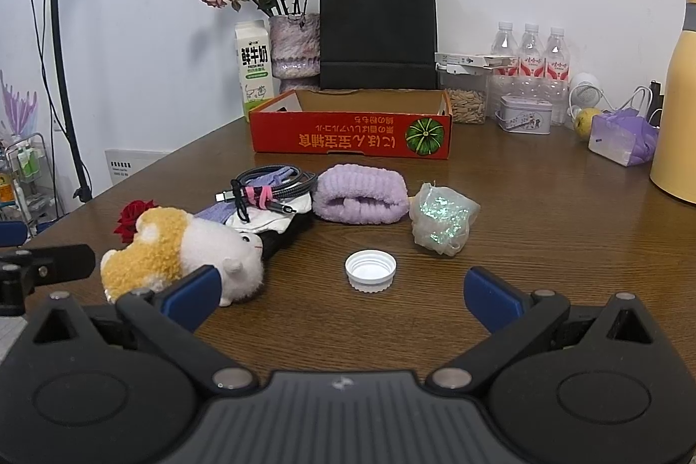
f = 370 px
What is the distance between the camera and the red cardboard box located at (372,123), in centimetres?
56.1
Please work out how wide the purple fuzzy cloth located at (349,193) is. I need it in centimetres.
6.3
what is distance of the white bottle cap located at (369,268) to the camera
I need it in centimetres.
29.8
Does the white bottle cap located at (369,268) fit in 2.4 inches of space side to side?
Yes
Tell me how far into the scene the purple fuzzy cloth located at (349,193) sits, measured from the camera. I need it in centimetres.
38.4
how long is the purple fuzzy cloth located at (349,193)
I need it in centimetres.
9.9
